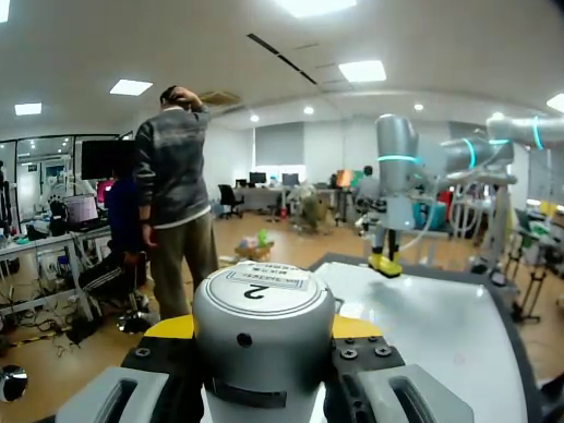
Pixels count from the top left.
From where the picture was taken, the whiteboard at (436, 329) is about 14.7 inches away.
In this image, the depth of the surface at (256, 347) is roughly 2.4 inches.
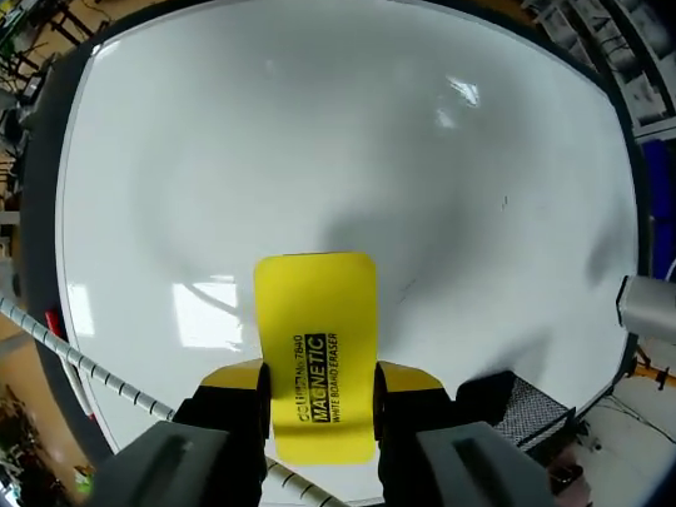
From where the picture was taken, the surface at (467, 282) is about 7.9 inches away.
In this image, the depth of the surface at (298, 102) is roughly 7.1 inches.
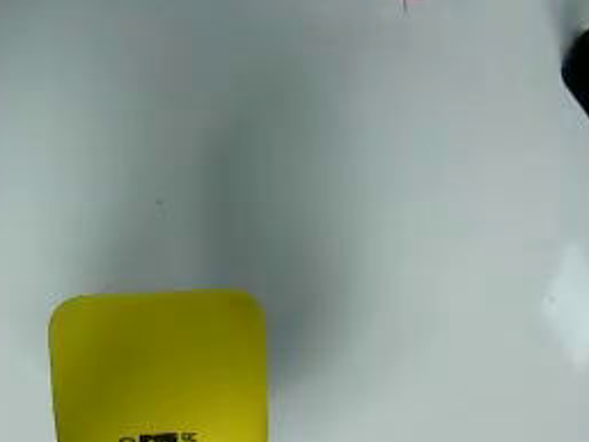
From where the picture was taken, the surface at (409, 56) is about 9.0 inches away.
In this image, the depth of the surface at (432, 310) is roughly 8.0 inches.
